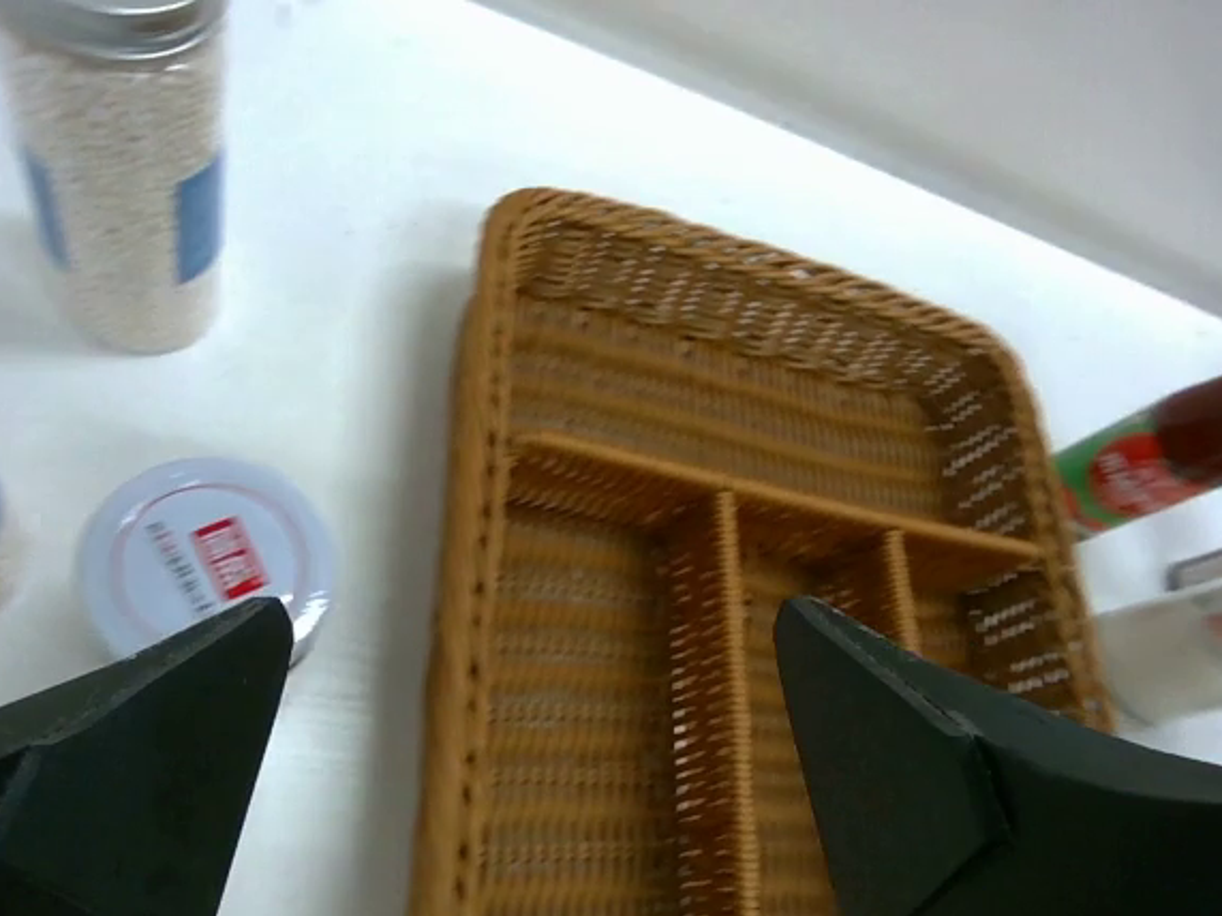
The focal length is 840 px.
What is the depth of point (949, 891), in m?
0.09
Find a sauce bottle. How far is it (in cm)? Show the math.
Position in the image: (1182, 448)
Edges: (1150, 407), (1186, 497)
Size in the image = sqrt((1186 - 1150)^2 + (497 - 407)^2) = 97 px
True size ≈ 4.9 cm
Distance = focal length * true size / size in the image = 840 * 4.9 / 97 = 42.4 cm
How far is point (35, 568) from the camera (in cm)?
28.0
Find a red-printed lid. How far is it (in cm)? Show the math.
Position in the image: (208, 533)
Edges: (80, 556), (332, 562)
Size in the image = sqrt((332 - 80)^2 + (562 - 556)^2) = 252 px
True size ≈ 6.0 cm
Distance = focal length * true size / size in the image = 840 * 6.0 / 252 = 20.0 cm
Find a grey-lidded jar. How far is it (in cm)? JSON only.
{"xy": [112, 80], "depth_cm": 21.1}
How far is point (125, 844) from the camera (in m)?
0.10
